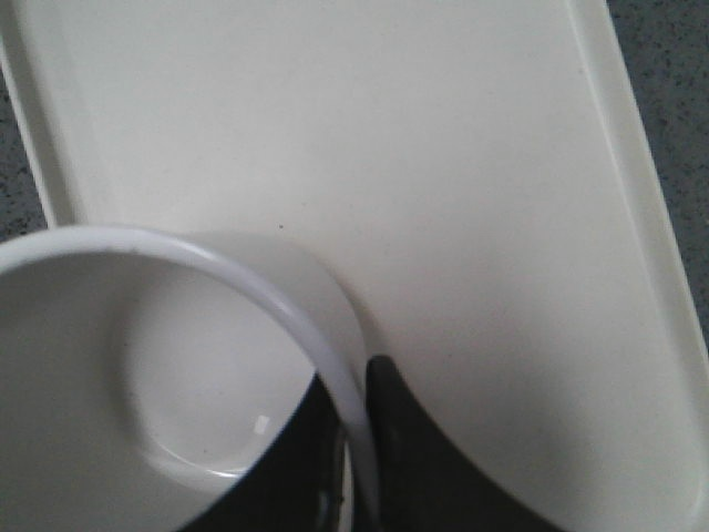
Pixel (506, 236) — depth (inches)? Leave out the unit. 8.7
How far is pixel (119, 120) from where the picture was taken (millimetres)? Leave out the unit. 201
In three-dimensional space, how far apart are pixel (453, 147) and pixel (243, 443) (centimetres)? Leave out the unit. 13.5
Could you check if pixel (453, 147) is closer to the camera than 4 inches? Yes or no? No
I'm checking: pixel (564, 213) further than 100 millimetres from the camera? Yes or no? Yes
